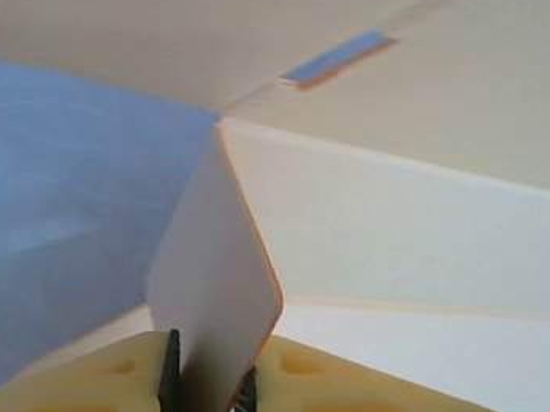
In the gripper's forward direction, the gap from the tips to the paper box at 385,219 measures 5 centimeters.
